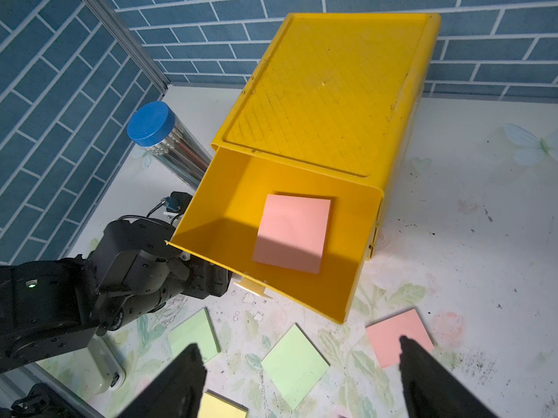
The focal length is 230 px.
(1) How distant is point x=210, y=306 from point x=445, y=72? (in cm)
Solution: 61.3cm
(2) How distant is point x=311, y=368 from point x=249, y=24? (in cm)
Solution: 63.2cm
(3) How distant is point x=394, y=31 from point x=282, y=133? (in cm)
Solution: 16.8cm
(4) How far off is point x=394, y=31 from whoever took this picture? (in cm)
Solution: 25.8cm
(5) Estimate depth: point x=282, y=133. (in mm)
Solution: 245mm
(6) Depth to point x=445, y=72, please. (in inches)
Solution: 17.6in
